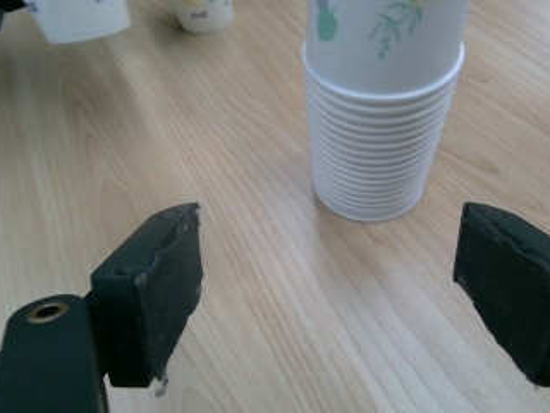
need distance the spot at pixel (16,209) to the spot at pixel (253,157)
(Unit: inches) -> 6.7 inches
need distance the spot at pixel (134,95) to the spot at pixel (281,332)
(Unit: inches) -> 9.5 inches
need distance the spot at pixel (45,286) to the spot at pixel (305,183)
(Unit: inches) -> 6.8 inches
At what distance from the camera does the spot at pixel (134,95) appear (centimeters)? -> 32.7 centimeters
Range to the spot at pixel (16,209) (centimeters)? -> 27.2 centimeters
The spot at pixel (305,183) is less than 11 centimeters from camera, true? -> No
